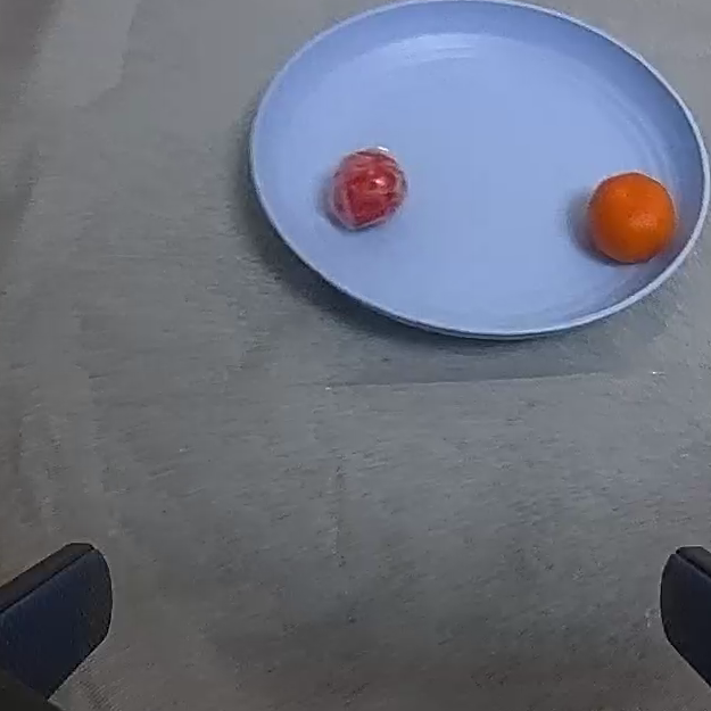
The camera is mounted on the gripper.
Can you confirm whether the matte orange at column 631, row 218 is narrower than 8.6 centimetres?

Yep

Should the matte orange at column 631, row 218 be slid right or left to be centred horizontally, assuming the camera doesn't move?

left

